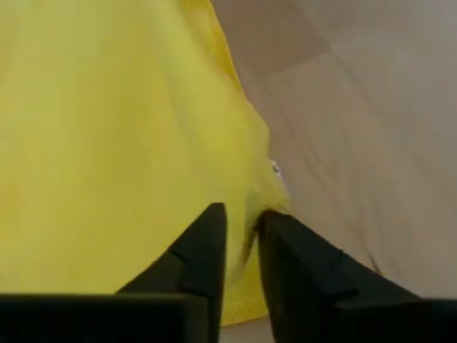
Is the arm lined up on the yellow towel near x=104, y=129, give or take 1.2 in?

no

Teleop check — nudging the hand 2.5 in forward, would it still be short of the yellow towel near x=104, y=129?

yes

